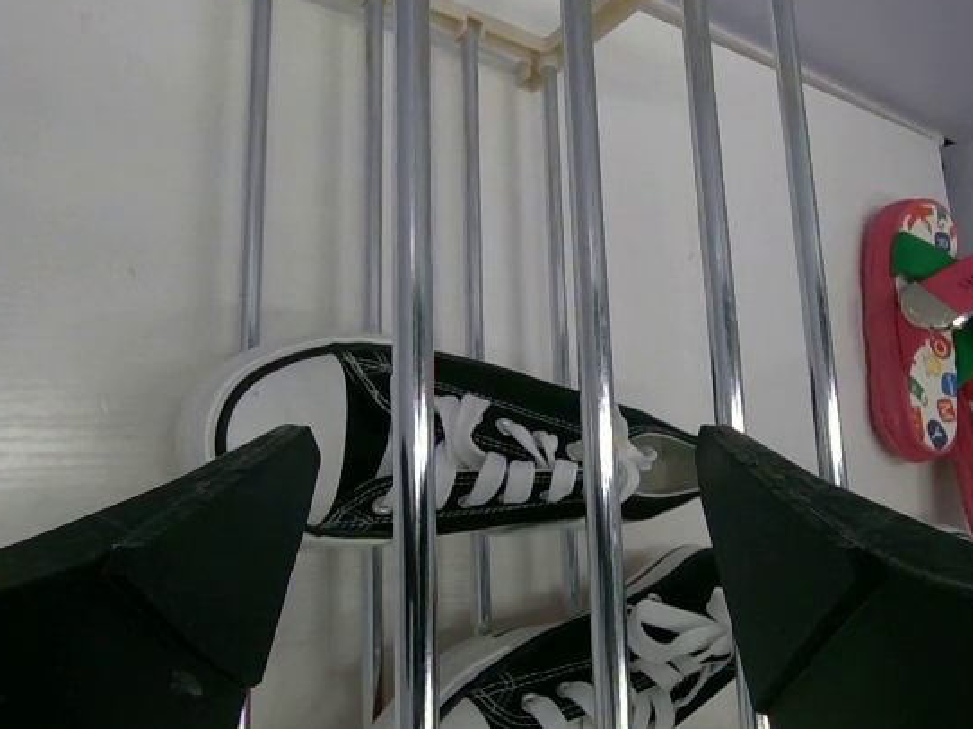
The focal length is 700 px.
Operator: Looking down the gripper's axis, how far ahead of the tips is the thin rod located at (575, 8), in millimetres? Just the number.
Robot: 139
Operator: Quick one: is the thin rod located at (575, 8) leftward of the tool tip?
Robot: no
